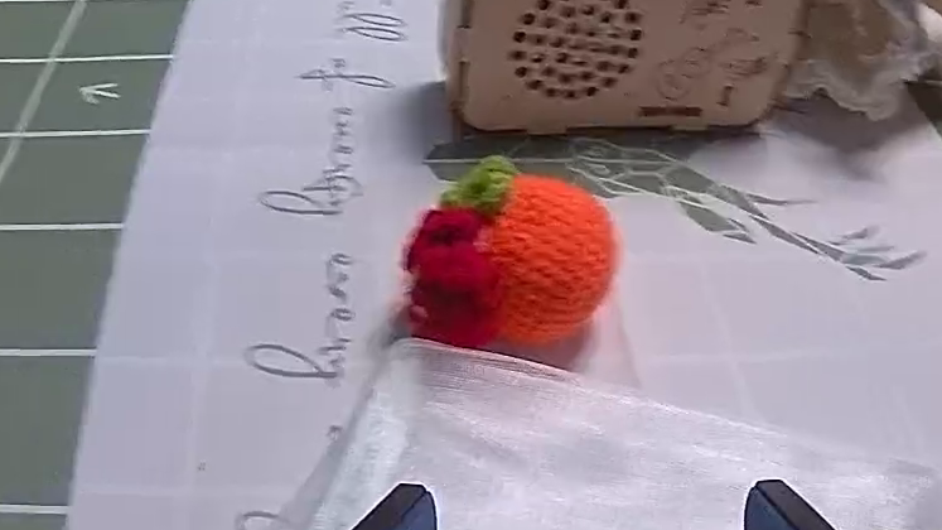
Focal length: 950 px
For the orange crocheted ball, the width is 5.0 cm.
